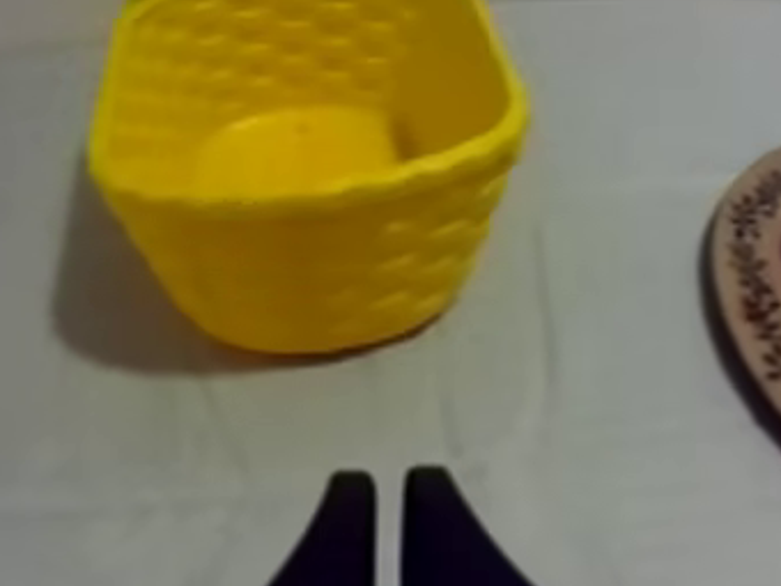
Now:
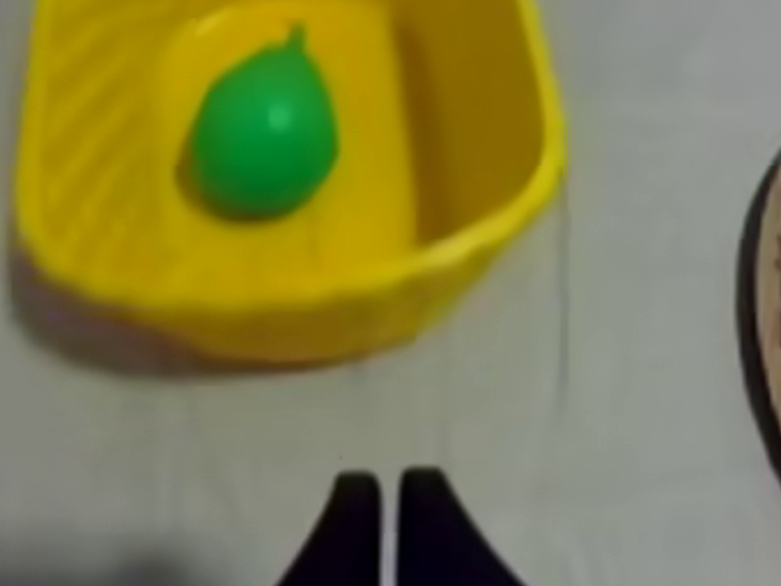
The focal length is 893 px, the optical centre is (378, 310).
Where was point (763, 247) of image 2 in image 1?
[717, 252]
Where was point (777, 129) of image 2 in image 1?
[721, 184]
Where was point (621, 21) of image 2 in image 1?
[580, 121]
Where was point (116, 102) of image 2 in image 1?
[161, 160]
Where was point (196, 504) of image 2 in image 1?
[218, 466]
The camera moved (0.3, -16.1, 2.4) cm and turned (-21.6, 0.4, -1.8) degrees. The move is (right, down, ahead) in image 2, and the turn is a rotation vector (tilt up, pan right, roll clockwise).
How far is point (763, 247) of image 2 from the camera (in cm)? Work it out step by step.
Same point in image 1: (717, 252)
Lens distortion: too large to triangulate
Estimated depth ≈ 38.9 cm
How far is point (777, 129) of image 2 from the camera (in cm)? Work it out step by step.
Same point in image 1: (721, 184)
Lens distortion: too large to triangulate
Estimated depth ≈ 43.1 cm
